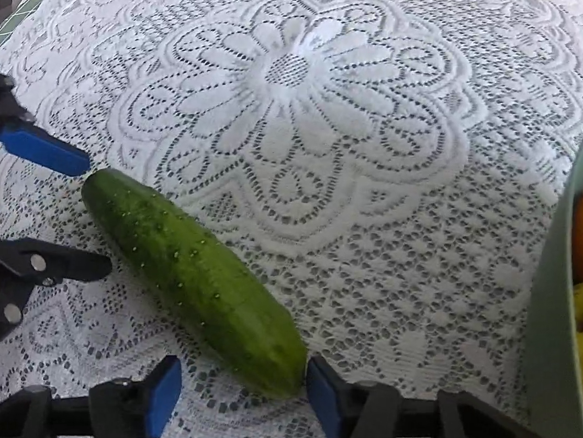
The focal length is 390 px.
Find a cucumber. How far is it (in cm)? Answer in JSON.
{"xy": [198, 276], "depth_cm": 14.2}
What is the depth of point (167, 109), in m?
0.255
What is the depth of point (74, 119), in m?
0.279
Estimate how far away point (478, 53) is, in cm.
21.7
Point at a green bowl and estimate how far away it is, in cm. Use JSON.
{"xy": [553, 376], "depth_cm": 8.8}
